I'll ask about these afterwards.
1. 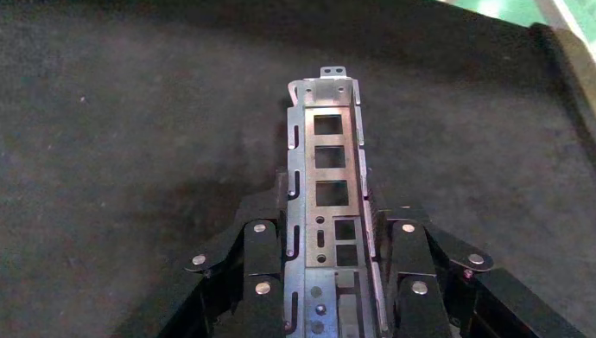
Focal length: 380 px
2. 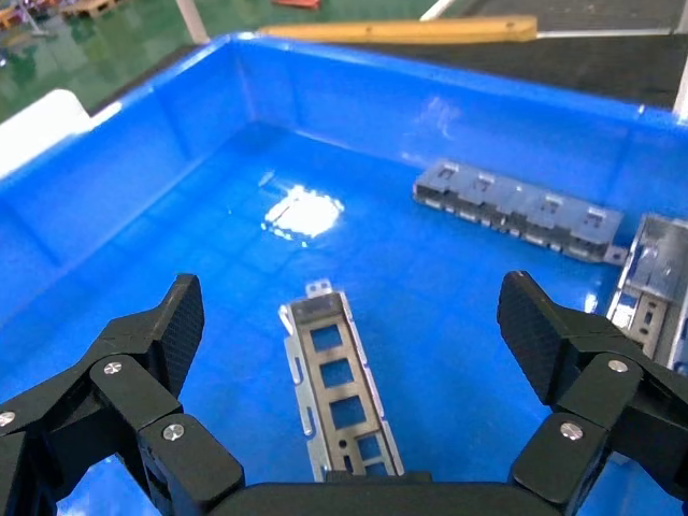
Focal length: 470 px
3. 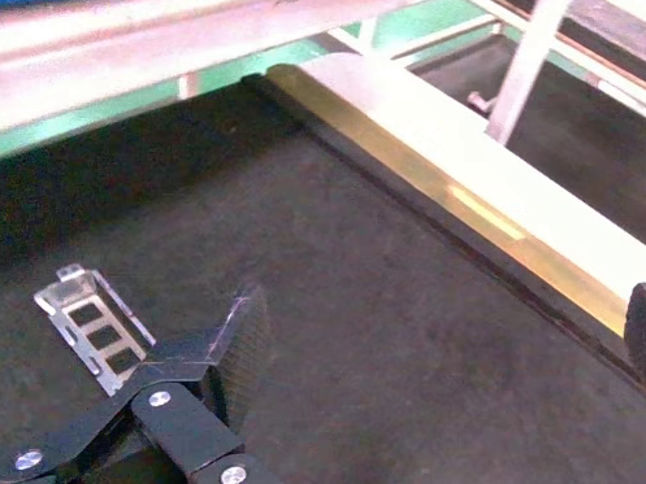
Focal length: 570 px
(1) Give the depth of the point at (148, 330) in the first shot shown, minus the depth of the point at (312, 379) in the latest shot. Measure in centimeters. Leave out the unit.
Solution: -30.2
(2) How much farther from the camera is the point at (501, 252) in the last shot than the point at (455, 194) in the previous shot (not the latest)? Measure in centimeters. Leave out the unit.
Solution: 18.3
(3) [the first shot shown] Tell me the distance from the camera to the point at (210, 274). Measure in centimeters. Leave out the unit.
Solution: 10.3
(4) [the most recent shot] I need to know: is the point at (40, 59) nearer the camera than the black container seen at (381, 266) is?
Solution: Yes.
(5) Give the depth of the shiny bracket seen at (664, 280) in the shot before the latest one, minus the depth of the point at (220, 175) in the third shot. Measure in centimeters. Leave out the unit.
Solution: -28.5
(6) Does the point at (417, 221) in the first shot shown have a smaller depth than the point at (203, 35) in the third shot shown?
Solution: Yes.
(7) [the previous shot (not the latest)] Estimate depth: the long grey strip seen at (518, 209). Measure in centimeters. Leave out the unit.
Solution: 28.7
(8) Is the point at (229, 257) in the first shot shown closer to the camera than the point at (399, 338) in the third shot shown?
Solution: Yes.
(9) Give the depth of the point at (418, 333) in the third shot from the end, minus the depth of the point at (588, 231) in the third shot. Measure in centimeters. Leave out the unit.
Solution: -45.7
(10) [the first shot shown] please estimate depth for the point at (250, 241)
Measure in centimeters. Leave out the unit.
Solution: 11.3
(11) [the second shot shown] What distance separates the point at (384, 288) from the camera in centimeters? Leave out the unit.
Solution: 27.4
